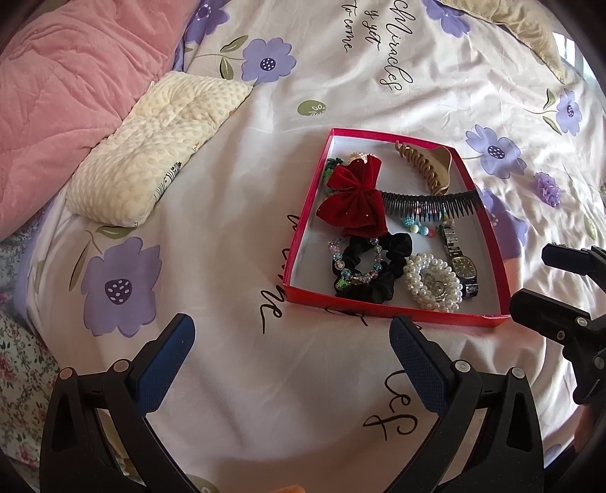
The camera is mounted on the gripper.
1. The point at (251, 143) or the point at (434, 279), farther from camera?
the point at (251, 143)
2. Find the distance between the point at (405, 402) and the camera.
12.7 cm
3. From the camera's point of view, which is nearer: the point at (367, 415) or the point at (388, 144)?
the point at (367, 415)
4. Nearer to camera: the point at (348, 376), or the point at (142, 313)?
the point at (348, 376)
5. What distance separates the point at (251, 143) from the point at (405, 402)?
39.3 cm
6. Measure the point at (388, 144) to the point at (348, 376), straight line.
33.8 cm
